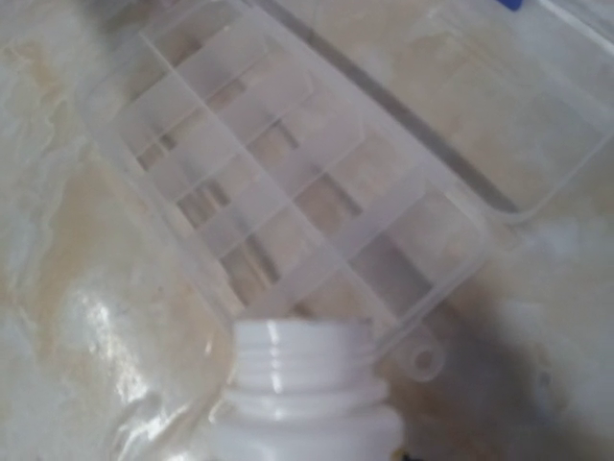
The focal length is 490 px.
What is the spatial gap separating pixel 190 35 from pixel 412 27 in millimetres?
82

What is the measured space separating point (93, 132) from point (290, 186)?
0.08 m

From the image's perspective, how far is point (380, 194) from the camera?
5.44 inches

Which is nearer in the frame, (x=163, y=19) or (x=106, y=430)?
(x=106, y=430)

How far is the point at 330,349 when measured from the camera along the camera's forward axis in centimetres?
7.4

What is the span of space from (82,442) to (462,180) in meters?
0.14

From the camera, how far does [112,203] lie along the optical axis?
0.531ft

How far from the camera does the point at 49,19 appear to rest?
206mm

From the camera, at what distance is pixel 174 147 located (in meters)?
0.16

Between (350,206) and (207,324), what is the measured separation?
0.05 m

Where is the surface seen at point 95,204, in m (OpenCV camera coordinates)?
(-0.072, -0.009, 0.163)

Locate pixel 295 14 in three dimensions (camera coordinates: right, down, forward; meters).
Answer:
(-0.002, -0.077, 0.166)

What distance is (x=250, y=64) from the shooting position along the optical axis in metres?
0.16

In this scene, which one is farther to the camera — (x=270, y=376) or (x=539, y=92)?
(x=539, y=92)

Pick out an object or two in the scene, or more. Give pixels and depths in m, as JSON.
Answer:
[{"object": "uncapped white bottle", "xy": [307, 384], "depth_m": 0.072}]

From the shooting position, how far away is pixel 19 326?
15.7 centimetres

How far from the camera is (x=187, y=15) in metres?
0.18

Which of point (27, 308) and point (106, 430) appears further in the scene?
point (27, 308)
